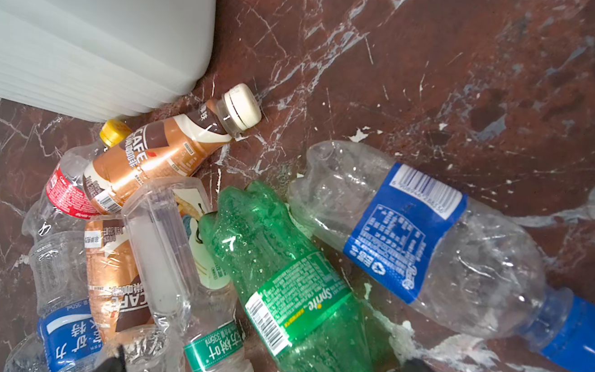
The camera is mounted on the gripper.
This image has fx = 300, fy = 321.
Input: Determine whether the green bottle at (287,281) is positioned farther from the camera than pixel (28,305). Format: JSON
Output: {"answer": false}
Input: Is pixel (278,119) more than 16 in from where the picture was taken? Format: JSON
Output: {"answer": false}
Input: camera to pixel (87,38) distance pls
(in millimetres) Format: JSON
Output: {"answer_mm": 185}
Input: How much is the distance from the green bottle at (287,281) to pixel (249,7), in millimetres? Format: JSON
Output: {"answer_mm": 235}
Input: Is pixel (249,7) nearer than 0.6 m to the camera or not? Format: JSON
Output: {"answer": true}
